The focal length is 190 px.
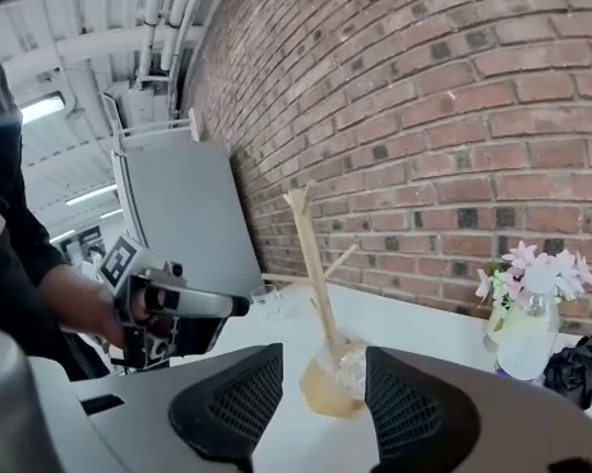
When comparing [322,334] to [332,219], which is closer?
[322,334]

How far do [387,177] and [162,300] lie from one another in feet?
1.615

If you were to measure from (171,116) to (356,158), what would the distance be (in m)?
2.577

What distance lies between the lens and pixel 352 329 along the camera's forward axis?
0.436 metres

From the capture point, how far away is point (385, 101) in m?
0.375

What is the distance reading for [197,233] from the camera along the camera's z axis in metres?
0.910

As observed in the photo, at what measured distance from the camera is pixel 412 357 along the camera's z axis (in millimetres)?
68

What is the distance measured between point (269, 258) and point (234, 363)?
1.063 m

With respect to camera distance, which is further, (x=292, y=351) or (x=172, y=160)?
(x=172, y=160)

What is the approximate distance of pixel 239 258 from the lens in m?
1.035

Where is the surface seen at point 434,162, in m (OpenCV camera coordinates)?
(0.286, -0.164, 0.335)

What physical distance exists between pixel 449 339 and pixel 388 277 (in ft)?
0.799

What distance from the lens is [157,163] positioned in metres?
0.797

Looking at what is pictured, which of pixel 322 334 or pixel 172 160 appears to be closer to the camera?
pixel 322 334

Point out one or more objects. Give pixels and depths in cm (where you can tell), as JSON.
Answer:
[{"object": "brick wall", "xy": [527, 89]}, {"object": "wooden mug tree", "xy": [313, 255], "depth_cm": 25.4}]

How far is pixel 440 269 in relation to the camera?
37.8cm

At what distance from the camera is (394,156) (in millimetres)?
402

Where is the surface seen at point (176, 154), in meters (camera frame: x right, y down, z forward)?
(-0.576, -0.394, 0.848)
